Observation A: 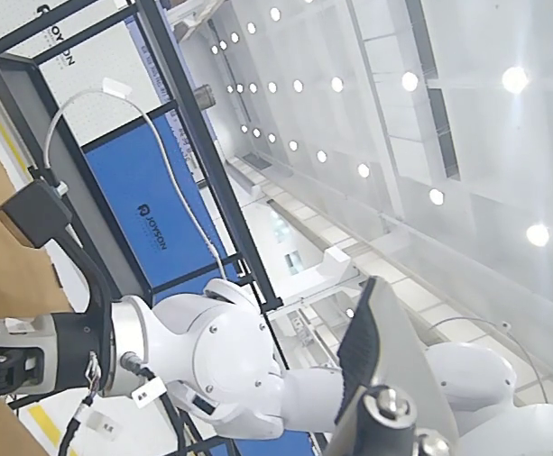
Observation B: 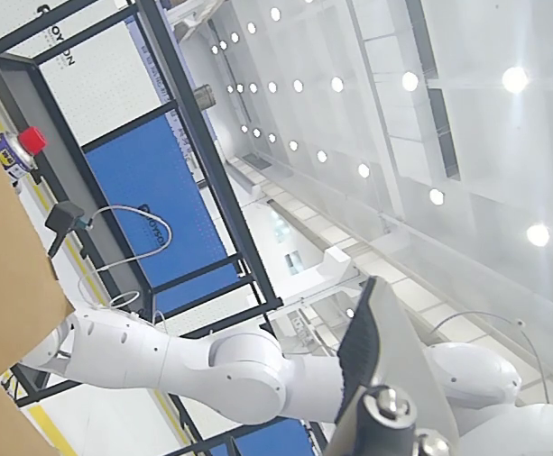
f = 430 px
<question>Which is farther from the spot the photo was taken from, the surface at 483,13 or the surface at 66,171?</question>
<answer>The surface at 483,13 sits farther back.</answer>
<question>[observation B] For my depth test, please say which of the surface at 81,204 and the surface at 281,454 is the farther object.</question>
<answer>The surface at 281,454 is deeper.</answer>
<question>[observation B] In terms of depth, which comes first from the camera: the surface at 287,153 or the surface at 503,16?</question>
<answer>The surface at 503,16 is closest.</answer>
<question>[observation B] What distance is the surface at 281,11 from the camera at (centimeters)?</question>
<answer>It's about 659 cm away.</answer>
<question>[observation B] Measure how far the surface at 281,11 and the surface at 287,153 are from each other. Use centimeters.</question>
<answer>approx 206 cm</answer>
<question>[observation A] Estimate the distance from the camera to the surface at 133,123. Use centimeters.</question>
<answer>The surface at 133,123 sits about 288 cm away.</answer>
